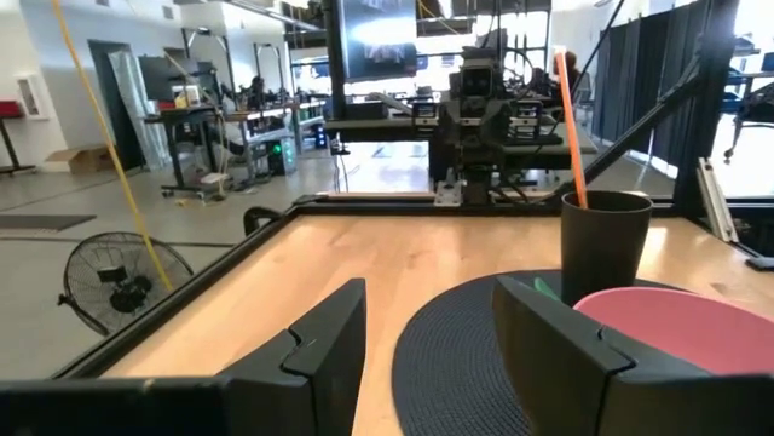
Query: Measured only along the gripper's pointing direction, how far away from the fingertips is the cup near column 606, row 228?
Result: 22.1 cm.
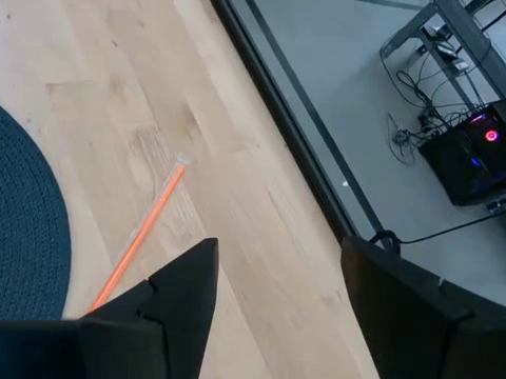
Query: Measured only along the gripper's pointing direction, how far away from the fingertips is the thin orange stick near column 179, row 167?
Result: 25.0 cm.
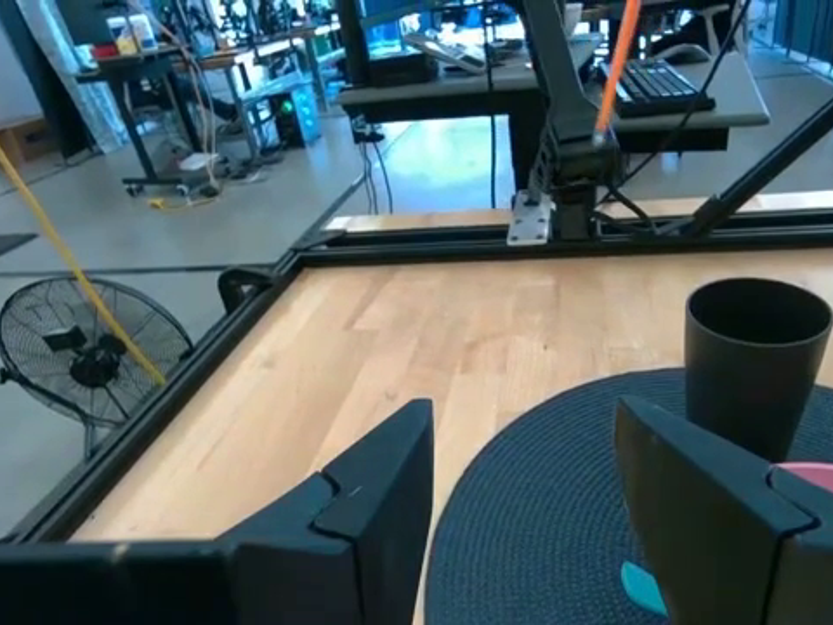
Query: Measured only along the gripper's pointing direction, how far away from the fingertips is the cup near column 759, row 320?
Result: 23.5 cm.
